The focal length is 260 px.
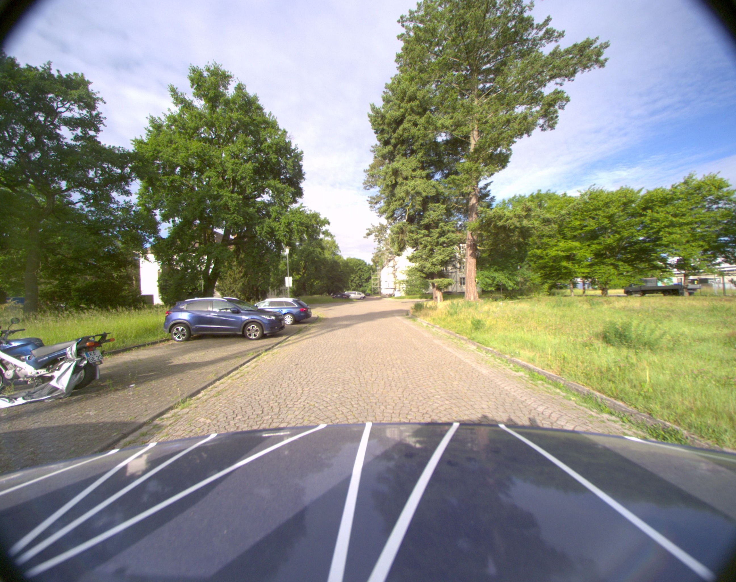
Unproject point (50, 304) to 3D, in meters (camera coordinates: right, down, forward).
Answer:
(-30.91, 1.00, 25.07)

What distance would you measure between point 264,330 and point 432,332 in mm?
6705

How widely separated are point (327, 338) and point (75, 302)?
29.5 m

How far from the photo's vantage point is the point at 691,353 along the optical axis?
534 cm

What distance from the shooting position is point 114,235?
57.2 ft

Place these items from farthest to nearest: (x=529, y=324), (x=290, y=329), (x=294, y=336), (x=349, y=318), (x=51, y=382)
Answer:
1. (x=349, y=318)
2. (x=290, y=329)
3. (x=294, y=336)
4. (x=529, y=324)
5. (x=51, y=382)

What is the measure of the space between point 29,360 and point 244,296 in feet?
152

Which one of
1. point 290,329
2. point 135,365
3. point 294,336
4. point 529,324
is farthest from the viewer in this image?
point 290,329

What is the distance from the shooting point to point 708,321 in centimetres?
923

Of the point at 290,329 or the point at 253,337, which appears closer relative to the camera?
the point at 253,337

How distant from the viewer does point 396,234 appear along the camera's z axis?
843 inches

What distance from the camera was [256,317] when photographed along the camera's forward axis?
953 centimetres

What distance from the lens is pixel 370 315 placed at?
1881 centimetres

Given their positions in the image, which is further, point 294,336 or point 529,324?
point 294,336

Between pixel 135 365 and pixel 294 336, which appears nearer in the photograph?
pixel 135 365

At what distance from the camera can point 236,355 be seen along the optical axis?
7.75m

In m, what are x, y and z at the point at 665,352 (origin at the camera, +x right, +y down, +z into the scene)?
(5.89, 1.16, 5.14)

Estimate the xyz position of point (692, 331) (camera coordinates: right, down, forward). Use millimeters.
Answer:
(9575, 1104, 7661)

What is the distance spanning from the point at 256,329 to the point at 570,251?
28.5 metres

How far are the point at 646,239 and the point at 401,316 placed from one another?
27.4 m

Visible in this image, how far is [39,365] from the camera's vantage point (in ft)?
13.9

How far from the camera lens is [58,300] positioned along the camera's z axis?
960 inches

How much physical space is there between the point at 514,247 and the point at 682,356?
16927 millimetres
